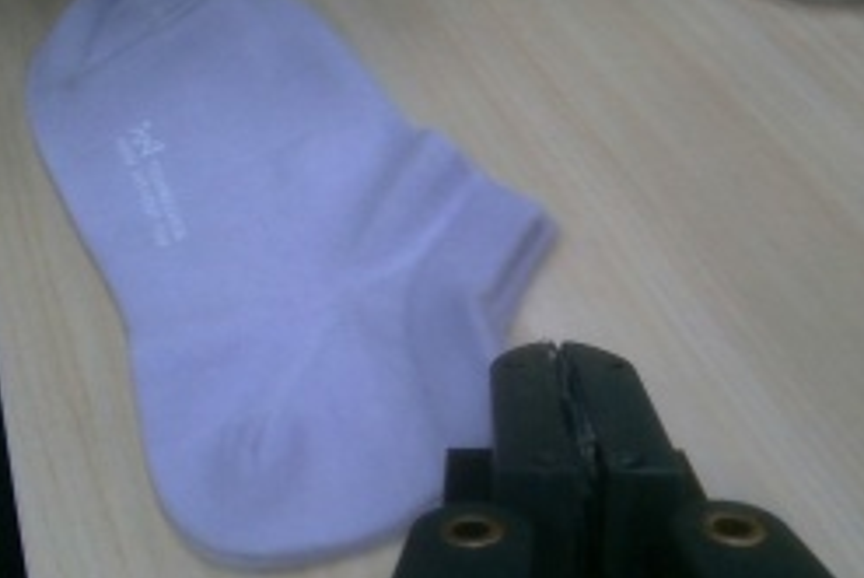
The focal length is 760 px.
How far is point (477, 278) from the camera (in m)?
0.173
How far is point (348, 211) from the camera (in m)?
0.184
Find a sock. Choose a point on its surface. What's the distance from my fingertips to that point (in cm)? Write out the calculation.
Where the fingertips would meet: at (545, 398), depth ≈ 11.2 cm
Sock: at (320, 257), depth ≈ 17.8 cm
Forward = object depth - fingertip depth = 17.8 - 11.2 = 6.6 cm
Right of the fingertips ≈ -4.7 cm
Down from the fingertips ≈ -2.9 cm
Distance = sqrt(forward^2 + right^2 + down^2) = sqrt(6.6^2 + (-4.7)^2 + (-2.9)^2) = 8.6 cm
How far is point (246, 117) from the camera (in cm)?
20.1
